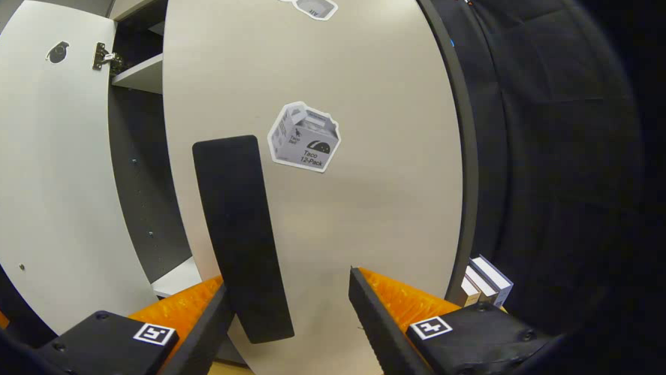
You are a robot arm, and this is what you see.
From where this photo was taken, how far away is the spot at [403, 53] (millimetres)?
Maybe 192 mm.
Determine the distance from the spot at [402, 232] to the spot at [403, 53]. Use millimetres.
193 mm or so.
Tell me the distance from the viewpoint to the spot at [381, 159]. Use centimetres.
20.4 cm from the camera.
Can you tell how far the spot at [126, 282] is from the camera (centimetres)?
The depth is 25.4 cm.
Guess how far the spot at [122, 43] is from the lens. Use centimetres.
Roughly 23.4 cm from the viewpoint.
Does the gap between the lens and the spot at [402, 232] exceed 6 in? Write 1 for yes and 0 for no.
1
